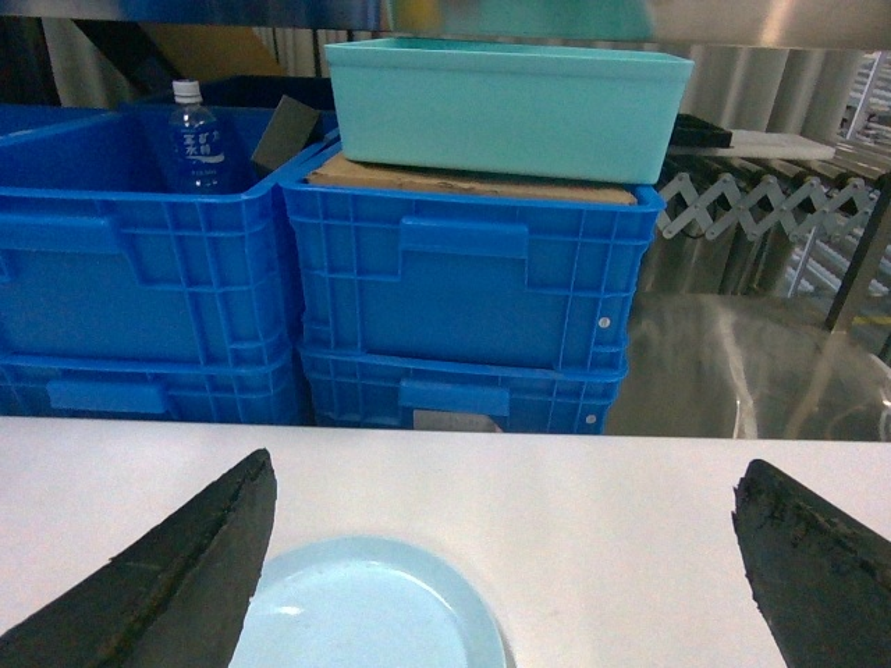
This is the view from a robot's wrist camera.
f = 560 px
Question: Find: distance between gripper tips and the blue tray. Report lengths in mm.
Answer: Something like 294 millimetres.

